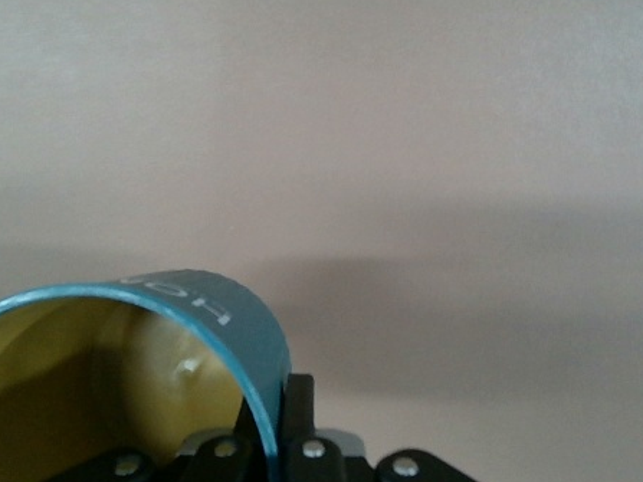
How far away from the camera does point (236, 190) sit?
30.8 centimetres

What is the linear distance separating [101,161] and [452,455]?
26.8cm

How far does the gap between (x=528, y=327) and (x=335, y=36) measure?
0.199 metres

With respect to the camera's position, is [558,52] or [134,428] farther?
[558,52]

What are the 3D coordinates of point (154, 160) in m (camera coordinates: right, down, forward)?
(-0.092, -0.044, 0.304)

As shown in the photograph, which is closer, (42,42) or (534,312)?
(42,42)

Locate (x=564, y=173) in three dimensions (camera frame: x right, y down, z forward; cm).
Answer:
(13.6, -3.8, 30.9)

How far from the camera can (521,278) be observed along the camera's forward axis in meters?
0.322

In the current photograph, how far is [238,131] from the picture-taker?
0.301 m

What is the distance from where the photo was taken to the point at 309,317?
1.065 ft

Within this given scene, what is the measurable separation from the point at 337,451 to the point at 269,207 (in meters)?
0.202

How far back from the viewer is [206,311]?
0.137 meters

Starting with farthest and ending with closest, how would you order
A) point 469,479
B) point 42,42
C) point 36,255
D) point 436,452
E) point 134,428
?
point 436,452
point 36,255
point 42,42
point 134,428
point 469,479

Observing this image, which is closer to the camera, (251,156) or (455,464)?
(251,156)

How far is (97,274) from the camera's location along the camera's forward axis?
12.48 inches

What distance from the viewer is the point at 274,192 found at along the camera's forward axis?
30.9 cm

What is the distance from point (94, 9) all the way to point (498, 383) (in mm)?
310

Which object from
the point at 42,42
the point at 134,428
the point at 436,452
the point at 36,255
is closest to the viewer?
the point at 134,428

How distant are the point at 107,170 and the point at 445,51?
196 mm

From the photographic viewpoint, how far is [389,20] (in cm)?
29.0

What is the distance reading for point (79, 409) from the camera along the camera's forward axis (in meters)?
0.193

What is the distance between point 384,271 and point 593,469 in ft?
0.600

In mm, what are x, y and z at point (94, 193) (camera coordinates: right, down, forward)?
(-126, -27, 307)
